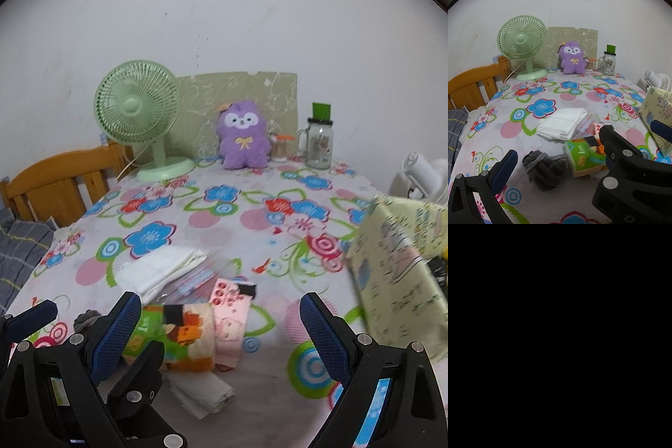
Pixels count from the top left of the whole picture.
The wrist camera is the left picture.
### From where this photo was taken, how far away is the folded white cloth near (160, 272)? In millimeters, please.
196 mm.

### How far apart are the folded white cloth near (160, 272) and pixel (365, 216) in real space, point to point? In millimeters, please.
219 mm.

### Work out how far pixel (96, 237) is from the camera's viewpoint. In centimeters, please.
32.8 cm.

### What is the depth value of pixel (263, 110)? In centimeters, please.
58.6 cm.

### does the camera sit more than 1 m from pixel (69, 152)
No.

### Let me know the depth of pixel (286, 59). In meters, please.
0.485 m.

